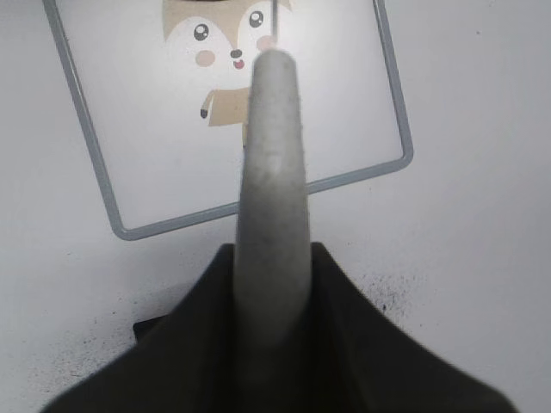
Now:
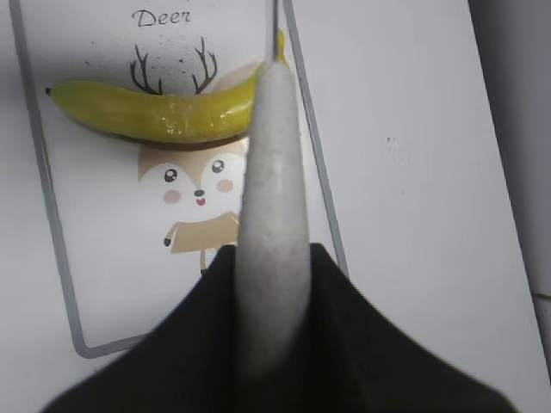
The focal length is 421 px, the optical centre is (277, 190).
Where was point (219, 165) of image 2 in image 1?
[258, 17]
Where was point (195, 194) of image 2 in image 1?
[232, 54]
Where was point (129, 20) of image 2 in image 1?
out of view
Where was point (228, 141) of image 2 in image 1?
out of view
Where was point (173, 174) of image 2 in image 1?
[204, 30]
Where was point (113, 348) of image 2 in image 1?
[153, 229]
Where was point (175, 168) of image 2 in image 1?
[205, 22]
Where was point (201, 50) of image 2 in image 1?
out of view
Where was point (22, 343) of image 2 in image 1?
[57, 225]
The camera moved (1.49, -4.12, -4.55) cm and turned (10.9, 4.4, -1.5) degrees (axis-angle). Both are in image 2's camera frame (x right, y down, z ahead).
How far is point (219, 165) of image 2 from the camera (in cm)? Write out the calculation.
In image 1: (258, 17)
Lens distortion: small
Without the rotation = (258, 17) rotated by (-10.9, -4.4, 1.5) degrees = (231, 103)
Shift in y = 103 − 165 = -62 px
Pixels from centre = 103 − 190 = -87 px
Depth = (focal length × move down − pixels from centre × move ahead) / shift = (421 × (-4.12) − (-87) × (-4.55)) / (-62) = (-1734.52 − 395.85) / (-62) = -2130.37 / (-62) = 34.4 cm
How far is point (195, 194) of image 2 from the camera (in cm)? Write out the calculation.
In image 1: (232, 54)
Lens distortion: small
Without the rotation = (232, 54) rotated by (-10.9, -4.4, 1.5) degrees = (204, 136)
Shift in y = 136 − 194 = -58 px
Pixels from centre = 136 − 190 = -54 px
Depth = (focal length × move down − pixels from centre × move ahead) / shift = (421 × (-4.12) − (-54) × (-4.55)) / (-58) = (-1734.52 − 245.7) / (-58) = -1980.22 / (-58) = 34.1 cm
